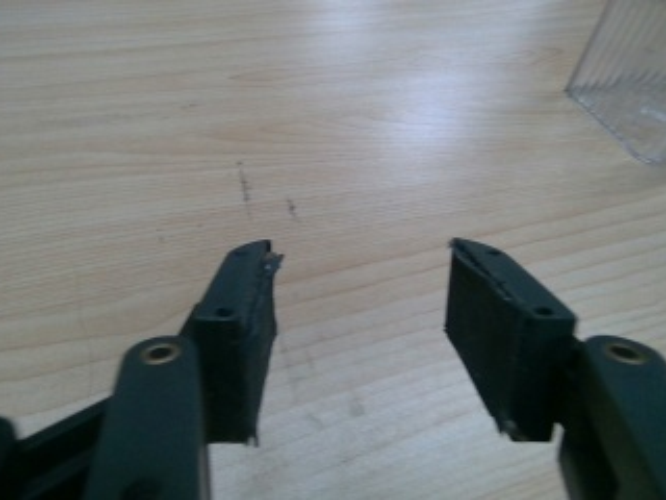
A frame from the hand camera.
[request] Which has the larger depth value, the spot at pixel (367, 415) or the spot at pixel (57, 78)?
[reply] The spot at pixel (57, 78).
[request] The spot at pixel (433, 271) is how far from the spot at pixel (533, 92)? A rough figure will do.
[reply] Roughly 184mm.
[request] Camera distance of the spot at pixel (82, 317)? A rough figure will do.
[reply] Roughly 178mm.
